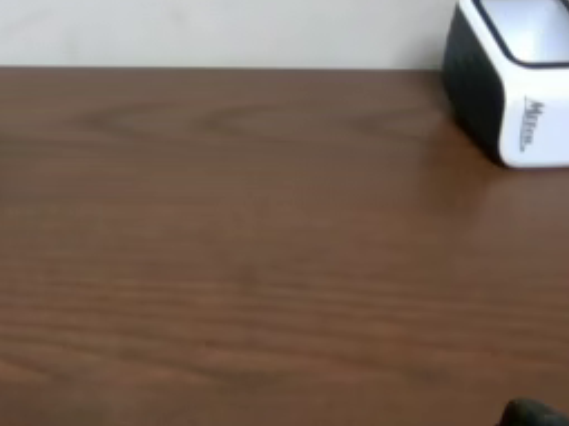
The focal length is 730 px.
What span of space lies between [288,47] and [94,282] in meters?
0.316

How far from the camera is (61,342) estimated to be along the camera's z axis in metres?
0.334

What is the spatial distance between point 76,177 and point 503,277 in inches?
10.06

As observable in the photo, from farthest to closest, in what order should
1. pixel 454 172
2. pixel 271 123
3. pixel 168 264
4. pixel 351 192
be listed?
pixel 271 123, pixel 454 172, pixel 351 192, pixel 168 264

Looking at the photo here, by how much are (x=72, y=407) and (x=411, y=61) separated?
1.459 ft

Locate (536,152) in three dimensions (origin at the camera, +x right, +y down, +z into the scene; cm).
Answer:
(15.9, -4.0, 50.9)

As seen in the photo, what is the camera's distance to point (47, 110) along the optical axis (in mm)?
527

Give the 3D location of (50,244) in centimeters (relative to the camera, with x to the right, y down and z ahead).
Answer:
(-13.2, 1.8, 39.5)

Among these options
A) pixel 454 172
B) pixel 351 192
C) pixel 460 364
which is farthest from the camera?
pixel 454 172

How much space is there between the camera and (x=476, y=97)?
0.530 m

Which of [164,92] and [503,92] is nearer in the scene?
[503,92]

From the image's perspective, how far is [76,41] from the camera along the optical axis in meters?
0.576

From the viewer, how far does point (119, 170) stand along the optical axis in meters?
0.466

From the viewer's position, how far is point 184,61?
0.604 meters

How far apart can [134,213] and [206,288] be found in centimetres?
8.1

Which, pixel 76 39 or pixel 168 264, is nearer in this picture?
pixel 168 264

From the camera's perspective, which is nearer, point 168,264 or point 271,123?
point 168,264

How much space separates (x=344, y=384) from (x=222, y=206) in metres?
0.148

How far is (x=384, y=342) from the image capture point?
14.25 inches

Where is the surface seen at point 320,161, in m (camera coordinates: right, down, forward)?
(0.021, -0.035, 0.500)

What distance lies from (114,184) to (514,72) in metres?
0.262

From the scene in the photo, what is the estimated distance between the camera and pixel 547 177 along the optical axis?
20.12 inches

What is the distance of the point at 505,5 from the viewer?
53.5 cm
